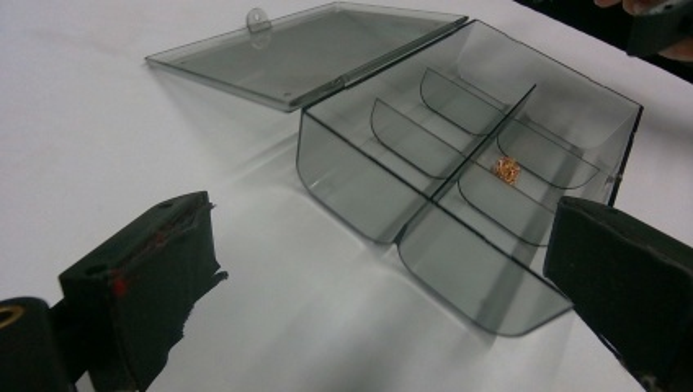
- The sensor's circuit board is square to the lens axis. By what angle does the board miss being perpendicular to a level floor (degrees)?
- approx. 48°
